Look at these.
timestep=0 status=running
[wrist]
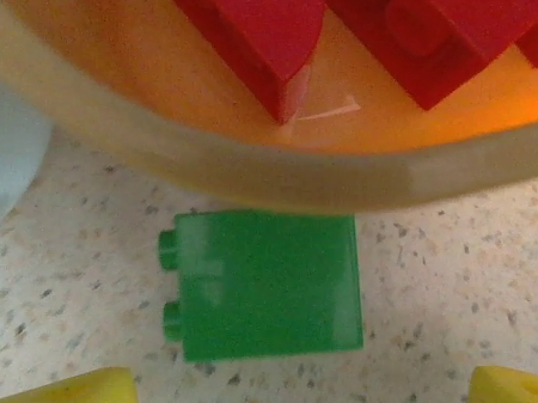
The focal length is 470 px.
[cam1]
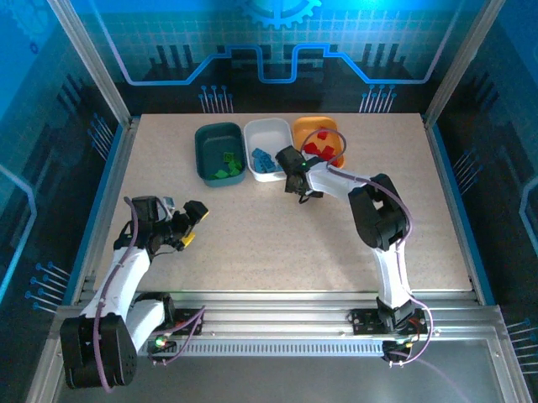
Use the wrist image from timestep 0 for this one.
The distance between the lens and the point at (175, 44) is 11.0 centimeters.
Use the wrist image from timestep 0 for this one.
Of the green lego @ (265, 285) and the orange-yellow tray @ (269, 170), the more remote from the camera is the green lego.
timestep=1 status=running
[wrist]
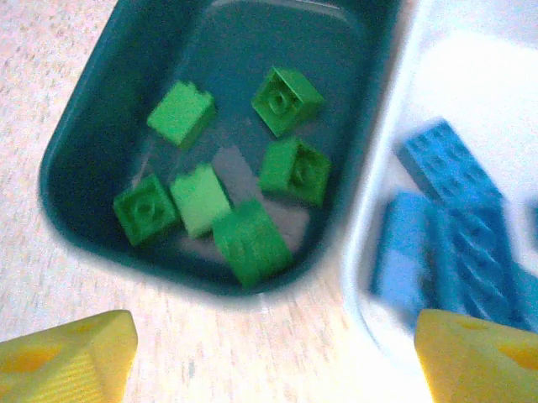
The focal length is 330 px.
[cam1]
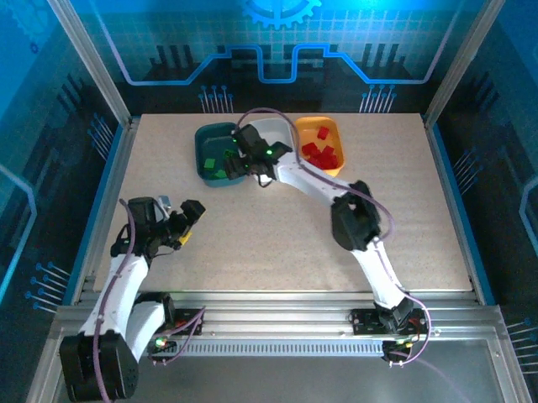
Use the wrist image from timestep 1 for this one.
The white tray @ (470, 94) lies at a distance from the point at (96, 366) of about 27.1 centimeters.
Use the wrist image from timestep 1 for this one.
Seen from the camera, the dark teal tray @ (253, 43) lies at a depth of 26.0 centimeters.
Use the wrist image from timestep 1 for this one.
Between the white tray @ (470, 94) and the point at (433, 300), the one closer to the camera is the point at (433, 300).
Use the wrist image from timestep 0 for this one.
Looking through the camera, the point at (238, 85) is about 11.1 centimeters away.
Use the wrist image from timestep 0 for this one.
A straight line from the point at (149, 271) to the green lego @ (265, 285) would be 3.2 centimeters long.
